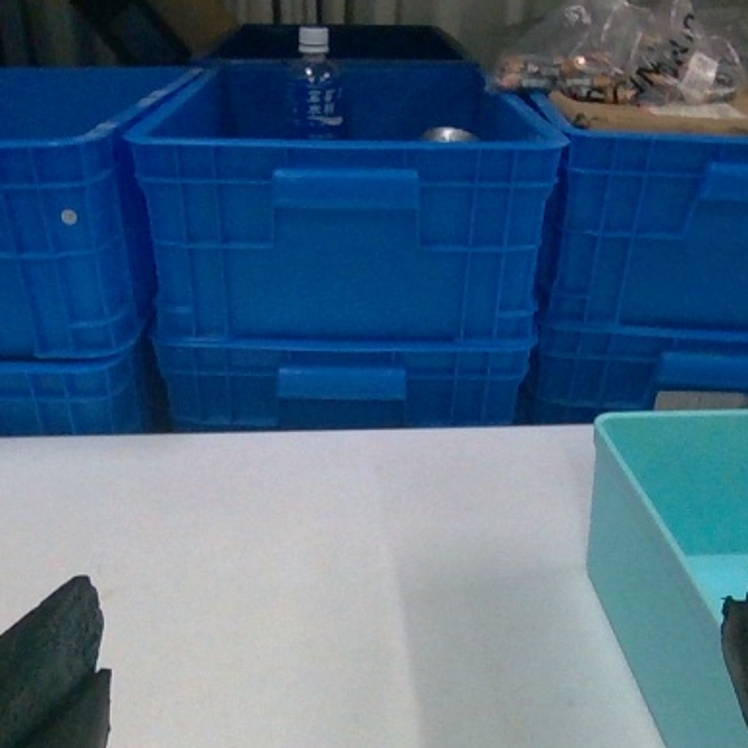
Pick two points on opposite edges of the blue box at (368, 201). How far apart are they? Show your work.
Real size ≈ 29.0 cm
Edge pixels: (149, 201), (546, 201)
Size in the image = 546 − 149 = 397 px
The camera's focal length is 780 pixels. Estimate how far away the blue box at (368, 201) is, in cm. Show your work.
Distance = focal length × real size / size in the image = 780 × 29.0 / 397 = 57.0 cm
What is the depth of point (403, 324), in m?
0.621
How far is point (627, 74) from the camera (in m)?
0.760
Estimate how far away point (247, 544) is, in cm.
49.5
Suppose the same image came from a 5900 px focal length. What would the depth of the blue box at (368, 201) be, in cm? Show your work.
Distance = focal length × real size / size in the image = 5900 × 29.0 / 397 = 431.0 cm
